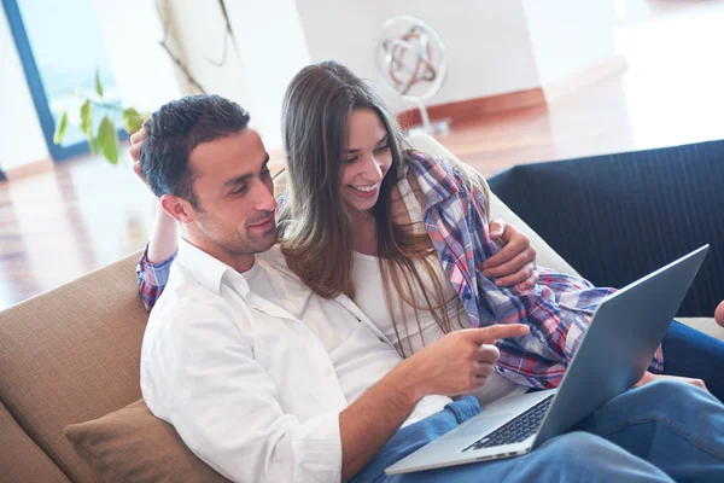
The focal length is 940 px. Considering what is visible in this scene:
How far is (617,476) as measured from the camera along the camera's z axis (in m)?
1.18

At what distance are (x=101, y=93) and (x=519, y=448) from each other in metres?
3.23

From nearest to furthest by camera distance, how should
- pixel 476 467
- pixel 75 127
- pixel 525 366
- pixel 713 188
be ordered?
pixel 476 467 < pixel 525 366 < pixel 713 188 < pixel 75 127

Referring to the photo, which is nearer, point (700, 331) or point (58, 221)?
point (700, 331)

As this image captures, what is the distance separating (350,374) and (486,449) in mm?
450

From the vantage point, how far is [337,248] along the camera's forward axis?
1811 millimetres

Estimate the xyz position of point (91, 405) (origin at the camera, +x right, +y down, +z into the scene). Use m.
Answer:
(-0.49, 0.30, 1.70)

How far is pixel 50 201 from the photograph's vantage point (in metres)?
7.20

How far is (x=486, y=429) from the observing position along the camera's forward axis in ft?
4.73

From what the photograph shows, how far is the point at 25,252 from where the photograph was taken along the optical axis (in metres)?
5.54

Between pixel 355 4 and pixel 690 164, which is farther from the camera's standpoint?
pixel 355 4

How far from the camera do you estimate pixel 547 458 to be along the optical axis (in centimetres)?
125

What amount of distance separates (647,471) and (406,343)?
71 centimetres

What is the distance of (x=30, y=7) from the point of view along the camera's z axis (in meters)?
9.59

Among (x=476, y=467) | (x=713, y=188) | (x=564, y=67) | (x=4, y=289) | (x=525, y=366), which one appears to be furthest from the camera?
(x=564, y=67)

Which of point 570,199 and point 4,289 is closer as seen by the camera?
point 570,199

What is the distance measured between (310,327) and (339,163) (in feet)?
1.04

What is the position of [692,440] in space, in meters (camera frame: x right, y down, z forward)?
(0.47, 0.28, 1.34)

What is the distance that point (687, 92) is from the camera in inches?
184

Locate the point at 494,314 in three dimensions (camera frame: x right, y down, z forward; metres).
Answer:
(0.26, 0.14, 1.85)

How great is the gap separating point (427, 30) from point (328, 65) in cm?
394

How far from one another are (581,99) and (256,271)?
3.95 metres

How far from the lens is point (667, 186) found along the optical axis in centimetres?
232
